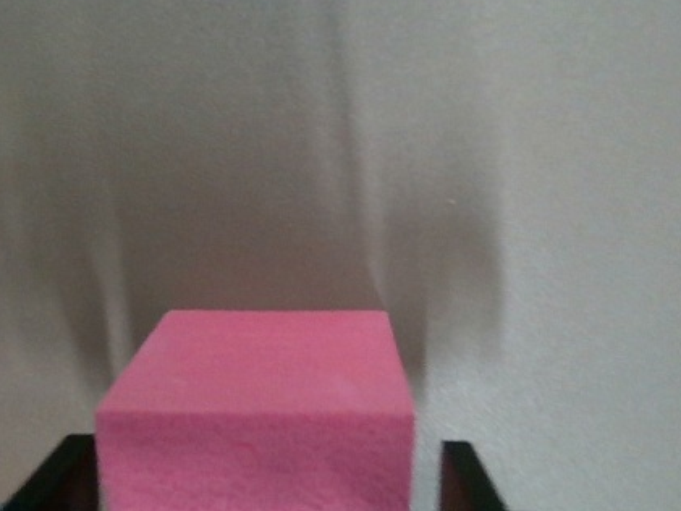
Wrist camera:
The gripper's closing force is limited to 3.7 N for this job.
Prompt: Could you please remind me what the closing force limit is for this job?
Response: The closing force limit for this job is 3.7 N.

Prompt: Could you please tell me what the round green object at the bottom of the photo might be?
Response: The object at the bottom is actually pink with flat faces and straight edges, and it looks like a foam block.

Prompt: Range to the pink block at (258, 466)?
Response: Approximately 4.6 inches.

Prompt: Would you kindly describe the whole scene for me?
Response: A pink, flat-sided block sits at the bottom of the view, with a dark tip visible on either side of it that probably belongs to the gripper. Behind it is a plain pale grey surface with soft shadows and streaks of light. The image is slightly blurry.

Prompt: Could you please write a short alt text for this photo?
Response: A pink block in front of a plain pale grey surface, with dark gripper tips at the bottom edge.

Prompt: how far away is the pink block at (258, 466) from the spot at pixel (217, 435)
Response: About 0.4 inches apart.

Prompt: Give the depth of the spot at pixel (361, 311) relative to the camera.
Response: About 6.7 inches.

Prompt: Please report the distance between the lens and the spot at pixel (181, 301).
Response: 6.7 inches.

